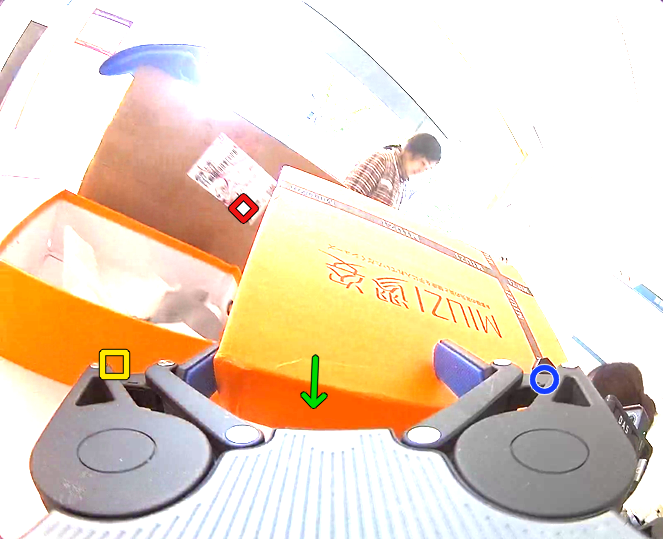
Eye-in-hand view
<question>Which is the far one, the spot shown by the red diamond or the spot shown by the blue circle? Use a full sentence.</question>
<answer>Of the spot shown by the red diamond and the spot shown by the blue circle, the more remote from the camera is the spot shown by the red diamond.</answer>
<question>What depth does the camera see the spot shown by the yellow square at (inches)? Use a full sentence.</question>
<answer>Along the camera's viewing axis, the spot shown by the yellow square is 8.9 in out.</answer>
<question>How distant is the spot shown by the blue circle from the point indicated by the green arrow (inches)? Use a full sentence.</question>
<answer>The real-world distance between the point indicated by the green arrow and the spot shown by the blue circle is approximately 3.2 in.</answer>
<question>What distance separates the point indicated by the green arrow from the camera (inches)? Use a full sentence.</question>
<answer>From the viewpoint of this photo, the point indicated by the green arrow is 4.1 in away.</answer>
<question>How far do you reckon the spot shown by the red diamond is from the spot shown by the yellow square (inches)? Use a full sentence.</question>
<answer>The straight-line distance between the spot shown by the red diamond and the spot shown by the yellow square is 11.6 in.</answer>
